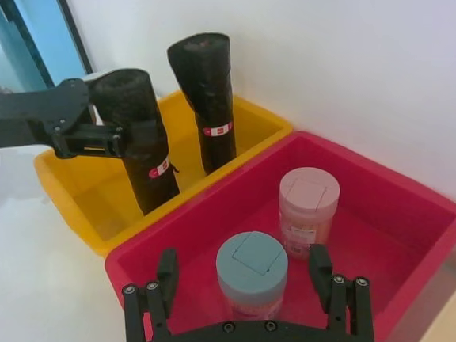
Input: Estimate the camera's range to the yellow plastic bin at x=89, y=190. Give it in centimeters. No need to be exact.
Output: 39 centimeters
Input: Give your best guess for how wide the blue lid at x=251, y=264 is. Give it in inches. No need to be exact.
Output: 2 inches
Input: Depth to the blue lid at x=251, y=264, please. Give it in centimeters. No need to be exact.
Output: 21 centimeters
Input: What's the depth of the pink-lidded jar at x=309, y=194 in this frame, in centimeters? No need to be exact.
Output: 25 centimeters
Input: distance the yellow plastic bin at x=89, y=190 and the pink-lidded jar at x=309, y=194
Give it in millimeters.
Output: 280 millimeters
